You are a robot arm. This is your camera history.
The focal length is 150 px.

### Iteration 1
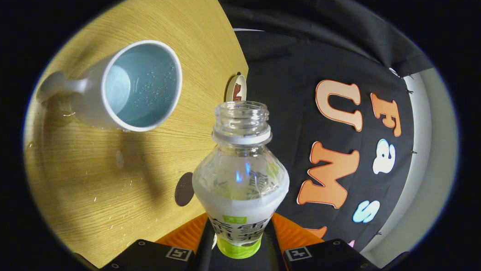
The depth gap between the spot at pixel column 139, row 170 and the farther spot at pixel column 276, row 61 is 59 cm.
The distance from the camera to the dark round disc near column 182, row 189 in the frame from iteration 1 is 36 cm.

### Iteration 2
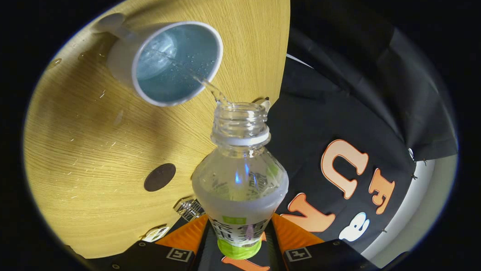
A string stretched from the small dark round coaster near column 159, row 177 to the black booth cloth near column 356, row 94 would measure 124 cm.
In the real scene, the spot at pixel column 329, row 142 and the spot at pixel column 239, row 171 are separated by 83 cm, point to point.

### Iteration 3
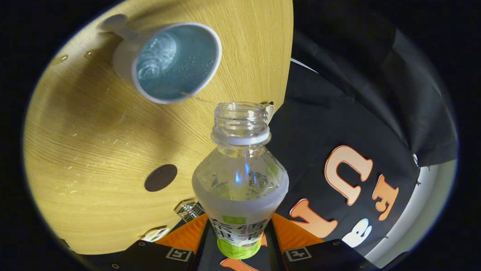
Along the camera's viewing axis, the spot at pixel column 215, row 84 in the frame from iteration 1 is 48 cm out.
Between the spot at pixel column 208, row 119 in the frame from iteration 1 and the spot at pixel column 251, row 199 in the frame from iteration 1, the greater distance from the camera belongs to the spot at pixel column 208, row 119 in the frame from iteration 1.
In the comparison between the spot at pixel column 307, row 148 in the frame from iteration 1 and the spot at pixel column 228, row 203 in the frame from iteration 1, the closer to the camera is the spot at pixel column 228, row 203 in the frame from iteration 1.
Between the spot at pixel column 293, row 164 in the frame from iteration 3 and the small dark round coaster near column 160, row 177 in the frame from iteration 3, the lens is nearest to the small dark round coaster near column 160, row 177 in the frame from iteration 3.
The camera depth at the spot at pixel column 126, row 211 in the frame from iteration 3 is 30 cm.
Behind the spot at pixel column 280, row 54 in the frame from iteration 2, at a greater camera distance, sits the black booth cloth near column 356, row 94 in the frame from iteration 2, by 31 cm.
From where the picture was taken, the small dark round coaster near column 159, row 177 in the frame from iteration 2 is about 37 cm away.
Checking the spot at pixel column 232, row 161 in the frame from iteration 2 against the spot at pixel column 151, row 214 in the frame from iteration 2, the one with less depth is the spot at pixel column 232, row 161 in the frame from iteration 2.
